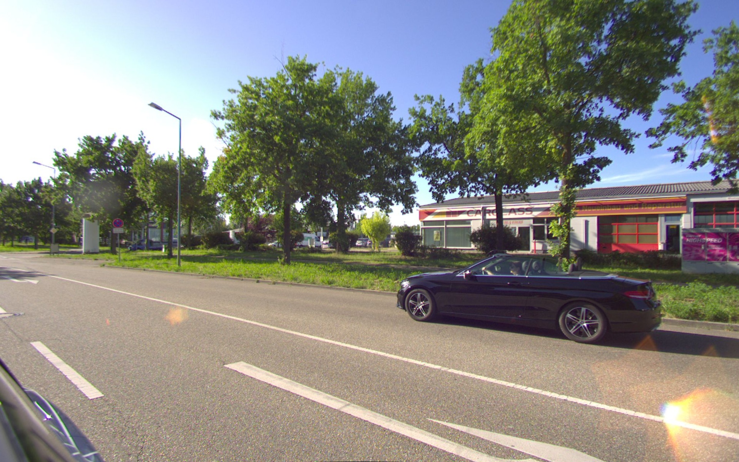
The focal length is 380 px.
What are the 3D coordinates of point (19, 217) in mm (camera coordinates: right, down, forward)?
(-48718, -1719, 54261)

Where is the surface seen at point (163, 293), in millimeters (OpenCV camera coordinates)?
(-6326, 1946, 12111)

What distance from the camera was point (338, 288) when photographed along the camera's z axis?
43.2ft

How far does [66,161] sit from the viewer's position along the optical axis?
3352cm

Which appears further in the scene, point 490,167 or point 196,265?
point 196,265

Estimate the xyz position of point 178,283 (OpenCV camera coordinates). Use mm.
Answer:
(-7408, 2100, 15323)

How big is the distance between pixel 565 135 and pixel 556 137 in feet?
1.00

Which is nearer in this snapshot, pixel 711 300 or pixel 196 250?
pixel 711 300

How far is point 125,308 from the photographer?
356 inches

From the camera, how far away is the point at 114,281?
53.1 feet

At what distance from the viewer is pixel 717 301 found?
5276mm

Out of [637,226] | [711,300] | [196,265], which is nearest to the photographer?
[711,300]

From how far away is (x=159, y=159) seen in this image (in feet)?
91.3

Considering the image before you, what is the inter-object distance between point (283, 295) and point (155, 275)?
1167 cm

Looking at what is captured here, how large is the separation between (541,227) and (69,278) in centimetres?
3592

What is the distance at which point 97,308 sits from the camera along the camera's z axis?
8983mm

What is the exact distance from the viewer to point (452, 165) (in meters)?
19.3

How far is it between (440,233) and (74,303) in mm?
29560

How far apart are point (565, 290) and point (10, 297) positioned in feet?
46.1

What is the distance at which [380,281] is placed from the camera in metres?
13.5

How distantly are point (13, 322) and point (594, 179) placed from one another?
20.8 metres

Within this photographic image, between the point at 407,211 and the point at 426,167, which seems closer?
the point at 426,167

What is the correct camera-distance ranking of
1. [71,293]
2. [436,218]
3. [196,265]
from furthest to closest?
[436,218] → [196,265] → [71,293]
